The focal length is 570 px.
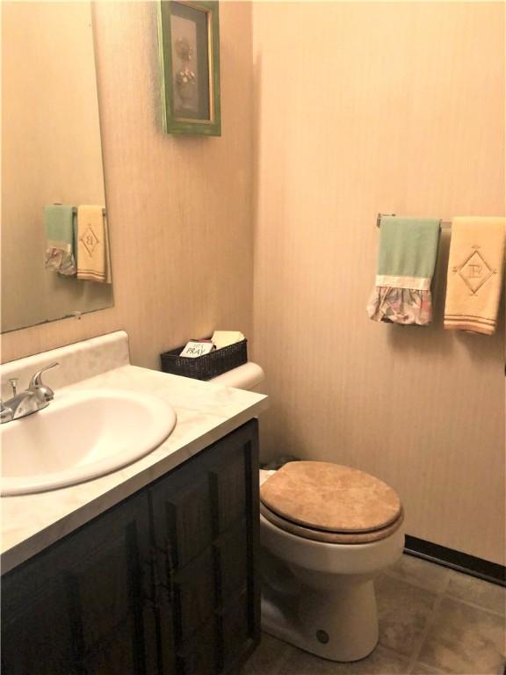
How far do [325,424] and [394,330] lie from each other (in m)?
0.49

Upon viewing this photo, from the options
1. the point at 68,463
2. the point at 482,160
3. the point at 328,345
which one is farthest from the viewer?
the point at 328,345

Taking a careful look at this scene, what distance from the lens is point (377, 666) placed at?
5.28ft

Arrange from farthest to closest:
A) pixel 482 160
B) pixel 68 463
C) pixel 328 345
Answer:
pixel 328 345 → pixel 482 160 → pixel 68 463

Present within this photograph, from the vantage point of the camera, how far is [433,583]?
6.34 ft

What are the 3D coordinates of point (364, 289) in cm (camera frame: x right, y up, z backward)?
(39, 17, -196)

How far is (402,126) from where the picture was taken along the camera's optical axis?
1771 millimetres

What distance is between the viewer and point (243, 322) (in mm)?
2193

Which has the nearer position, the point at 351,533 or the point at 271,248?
the point at 351,533

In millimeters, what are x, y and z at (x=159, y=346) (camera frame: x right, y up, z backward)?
(-292, -29, -1768)

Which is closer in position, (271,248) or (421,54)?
(421,54)

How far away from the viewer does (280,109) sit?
1.99 meters

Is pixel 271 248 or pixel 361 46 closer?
pixel 361 46

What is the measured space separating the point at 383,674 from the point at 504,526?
2.06 feet

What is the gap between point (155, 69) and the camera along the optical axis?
62.3 inches

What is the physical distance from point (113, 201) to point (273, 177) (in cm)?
73

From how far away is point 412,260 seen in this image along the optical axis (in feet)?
5.73

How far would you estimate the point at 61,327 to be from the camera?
56.8 inches

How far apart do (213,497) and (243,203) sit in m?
1.18

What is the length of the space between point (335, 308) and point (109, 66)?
1.07 m

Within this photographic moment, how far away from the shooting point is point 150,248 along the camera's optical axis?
168 cm

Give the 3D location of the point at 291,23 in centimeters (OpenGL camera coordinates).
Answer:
(13, 105, -189)

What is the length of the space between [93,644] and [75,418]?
0.49 m
